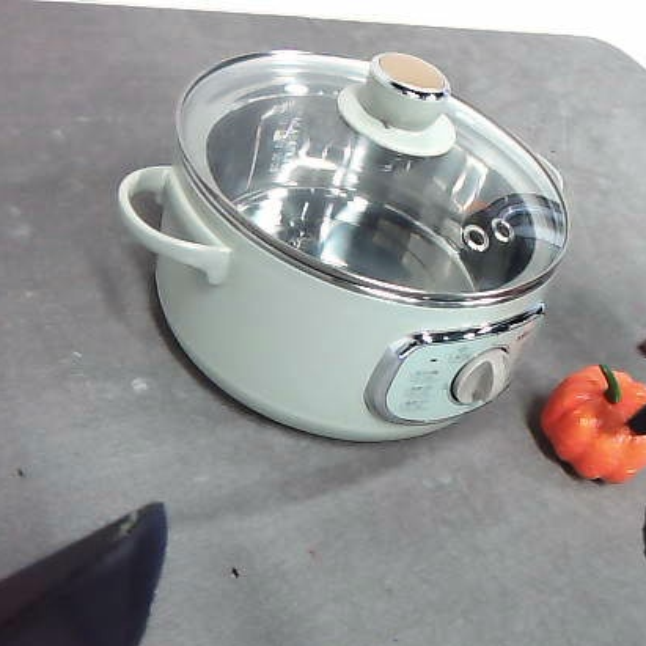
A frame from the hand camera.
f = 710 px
Which one is closer to the fingertips here, the orange pumpkin seen at (x=588, y=412) or the pot seen at (x=414, y=299)?
The pot.
